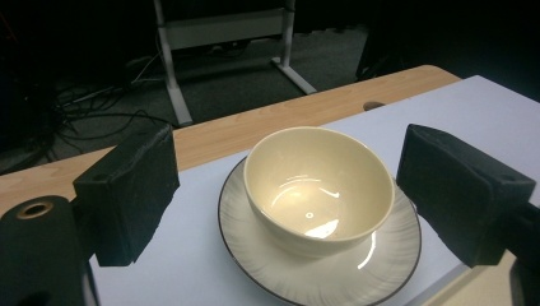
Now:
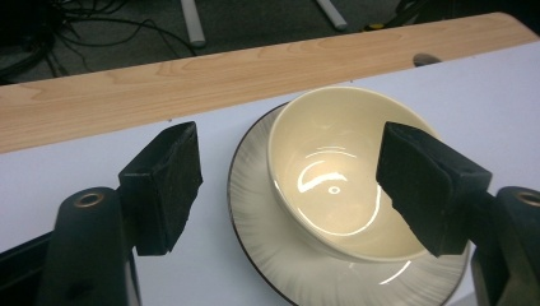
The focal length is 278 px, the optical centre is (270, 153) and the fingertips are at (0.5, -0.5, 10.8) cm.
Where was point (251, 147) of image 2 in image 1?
[234, 184]
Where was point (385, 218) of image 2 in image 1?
[350, 220]
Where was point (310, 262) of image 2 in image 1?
[293, 270]
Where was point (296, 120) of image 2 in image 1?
[265, 156]
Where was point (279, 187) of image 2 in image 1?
[259, 206]
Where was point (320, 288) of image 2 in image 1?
[305, 289]
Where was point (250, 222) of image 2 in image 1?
[239, 243]
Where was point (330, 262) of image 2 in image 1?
[311, 267]
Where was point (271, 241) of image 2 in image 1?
[260, 258]
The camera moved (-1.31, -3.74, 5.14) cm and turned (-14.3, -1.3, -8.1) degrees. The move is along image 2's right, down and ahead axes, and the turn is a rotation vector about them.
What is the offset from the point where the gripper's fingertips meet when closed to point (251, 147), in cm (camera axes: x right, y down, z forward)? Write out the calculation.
Same point in image 1: (234, 184)
Lens distortion: small
Corrected for the turn = (234, 184) rotated by (14.3, 1.3, 8.1) degrees = (241, 109)
Disparity in y = 109 − 147 = -38 px
Pixels from centre = 109 − 153 = -44 px
Depth = (focal length × move down − pixels from centre × move ahead) / disparity = (278 × (-3.74) − (-44) × 5.14) / (-38) = (-1039.72 − (-226.16)) / (-38) = -813.56 / (-38) = 21.4 cm
Right of the camera = (x − centre x) × depth / focal length = (251 − 270) × 21.4 / 278 = -1.5 cm
Down from the camera = (y − centre y) × depth / focal length = (147 − 153) × 21.4 / 278 = -0.5 cm
From the fingertips = (right, down, depth) − fingertips = (-1.5, -0.5, 21.4) − (0.5, -0.5, 10.8) = (-2.0, 0.0, 10.6) cm
Would closing now pinch that exact spot? no
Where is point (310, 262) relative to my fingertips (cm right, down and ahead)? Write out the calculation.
Same point in image 1: (293, 270)
Lens distortion: small
Corrected for the turn = (293, 270) rotated by (14.3, 1.3, 8.1) degrees = (287, 197)
Disparity in y = 197 − 262 = -65 px
Pixels from centre = 197 − 153 = 44 px
Depth = (focal length × move down − pixels from centre × move ahead) / disparity = (278 × (-3.74) − 44 × 5.14) / (-65) = (-1039.72 − 226.16) / (-65) = -1265.88 / (-65) = 19.5 cm
Right of the camera = (x − centre x) × depth / focal length = (310 − 270) × 19.5 / 278 = 2.8 cm
Down from the camera = (y − centre y) × depth / focal length = (262 − 153) × 19.5 / 278 = 7.6 cm
From the fingertips = (right, down, depth) − fingertips = (2.8, 7.6, 19.5) − (0.5, -0.5, 10.8) = (2.3, 8.1, 8.7) cm
Would closing now pinch that exact spot? no
